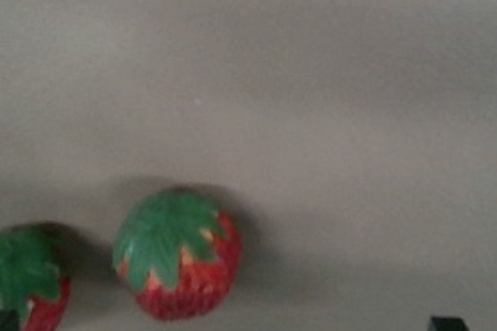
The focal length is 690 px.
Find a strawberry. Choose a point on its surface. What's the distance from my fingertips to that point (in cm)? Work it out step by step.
Where the fingertips would meet: at (230, 330), depth ≈ 16.4 cm
Strawberry: at (177, 246), depth ≈ 17.0 cm
Forward = object depth − fingertip depth = 17.0 − 16.4 = 0.6 cm
Right of the fingertips ≈ -1.3 cm
Down from the fingertips ≈ -1.9 cm
Distance = √(forward² + right² + down²) = √(0.6² + (-1.3)² + (-1.9)²) = 2.4 cm
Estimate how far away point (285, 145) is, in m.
0.186
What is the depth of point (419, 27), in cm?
17.8
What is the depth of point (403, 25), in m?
0.178
